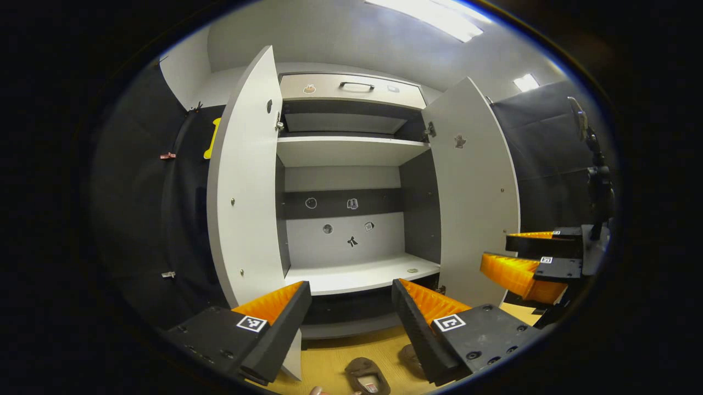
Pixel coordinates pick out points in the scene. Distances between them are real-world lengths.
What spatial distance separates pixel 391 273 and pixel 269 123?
22.81 inches

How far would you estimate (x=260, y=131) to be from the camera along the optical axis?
0.276 metres

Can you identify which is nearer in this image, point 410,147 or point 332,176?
point 410,147

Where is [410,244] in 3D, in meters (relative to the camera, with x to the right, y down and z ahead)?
(0.251, 0.209, 0.687)

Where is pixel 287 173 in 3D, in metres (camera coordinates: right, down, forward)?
(-0.259, -0.131, 0.678)

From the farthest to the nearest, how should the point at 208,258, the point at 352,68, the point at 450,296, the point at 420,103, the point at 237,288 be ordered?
the point at 352,68 > the point at 208,258 > the point at 420,103 > the point at 450,296 > the point at 237,288

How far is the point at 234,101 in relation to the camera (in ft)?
0.491

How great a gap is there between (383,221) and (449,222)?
315 millimetres

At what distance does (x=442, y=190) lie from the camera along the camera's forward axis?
0.478 meters

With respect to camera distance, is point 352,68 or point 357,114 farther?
point 352,68

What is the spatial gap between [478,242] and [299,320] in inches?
16.68

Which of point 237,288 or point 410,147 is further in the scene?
point 410,147

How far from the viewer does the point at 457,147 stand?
1.296 ft

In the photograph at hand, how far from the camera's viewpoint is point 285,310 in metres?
0.092

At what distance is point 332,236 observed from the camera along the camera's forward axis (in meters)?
0.683

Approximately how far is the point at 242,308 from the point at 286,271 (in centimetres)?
50.0

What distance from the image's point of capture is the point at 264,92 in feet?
0.837

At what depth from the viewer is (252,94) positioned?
7.85 inches

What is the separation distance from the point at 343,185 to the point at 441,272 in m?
0.523

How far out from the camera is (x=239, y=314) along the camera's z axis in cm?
6.8

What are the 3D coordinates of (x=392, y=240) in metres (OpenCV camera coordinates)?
(0.179, 0.193, 0.724)

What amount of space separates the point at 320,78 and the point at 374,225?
68.5 centimetres

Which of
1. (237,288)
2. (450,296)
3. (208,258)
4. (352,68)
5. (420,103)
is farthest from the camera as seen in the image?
(352,68)
